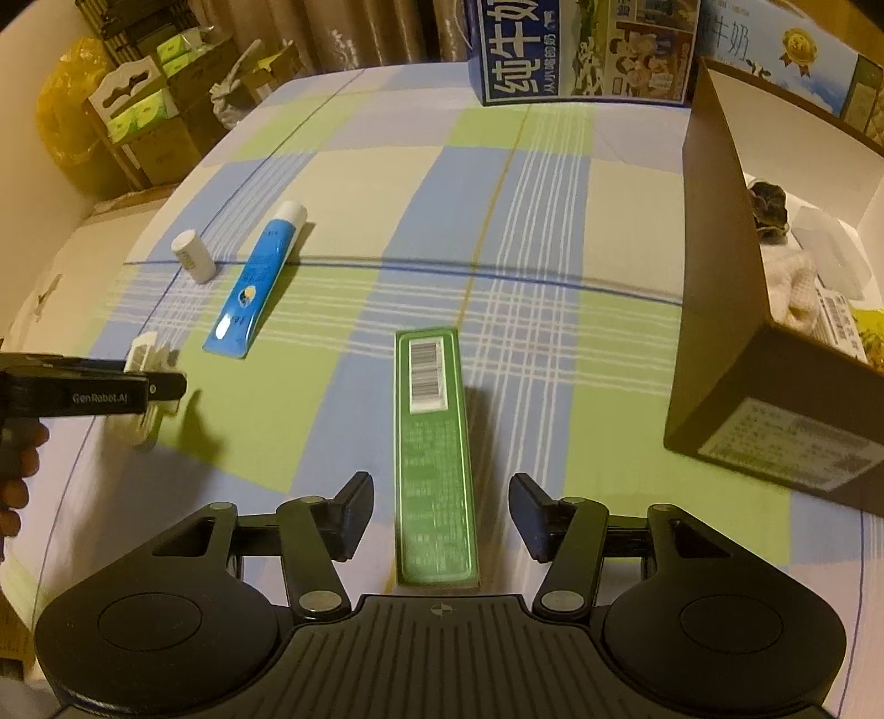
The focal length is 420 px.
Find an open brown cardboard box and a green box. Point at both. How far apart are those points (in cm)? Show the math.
Open brown cardboard box: pixel (735, 343), depth ≈ 12.9 cm
Green box: pixel (434, 453), depth ≈ 15.3 cm
Difference in the image plane ≈ 12.2 cm
Depth difference = 15.3 - 12.9 = 2.4 cm
Straight-line distance = √(difference in the image plane² + depth difference²) = √(12.2² + 2.4²) = 12.4 cm
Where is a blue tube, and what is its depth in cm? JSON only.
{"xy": [256, 282], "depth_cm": 29.5}
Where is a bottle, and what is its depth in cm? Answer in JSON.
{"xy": [193, 256], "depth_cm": 30.2}
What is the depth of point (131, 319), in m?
0.321
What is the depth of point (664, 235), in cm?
28.0
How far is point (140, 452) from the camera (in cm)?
24.6
